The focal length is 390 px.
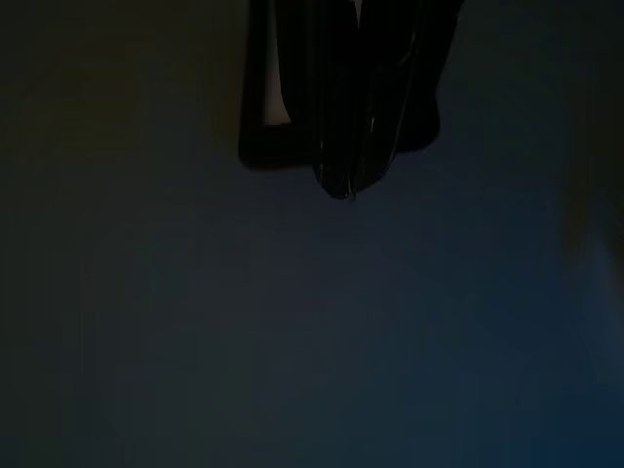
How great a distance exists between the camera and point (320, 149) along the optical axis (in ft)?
0.256

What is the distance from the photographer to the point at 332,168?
0.083 meters
